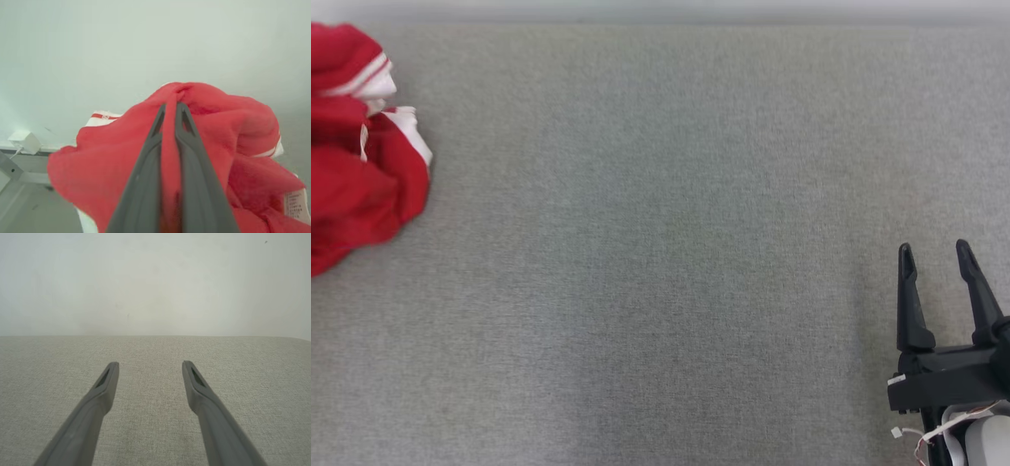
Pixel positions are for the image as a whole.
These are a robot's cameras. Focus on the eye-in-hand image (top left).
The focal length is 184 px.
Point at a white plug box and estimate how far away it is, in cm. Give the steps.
Position in the image: (24, 142)
Endpoints: (15, 132), (36, 153)
Size in pixels = sqrt((36 - 15)^2 + (153 - 132)^2) = 30 px
Real size: about 11.6 cm
Depth = focal length * real size / size in pixels = 184 * 11.6 / 30 = 71.1 cm
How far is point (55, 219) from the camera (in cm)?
55.4
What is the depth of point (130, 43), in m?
0.446
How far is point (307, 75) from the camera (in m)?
0.417
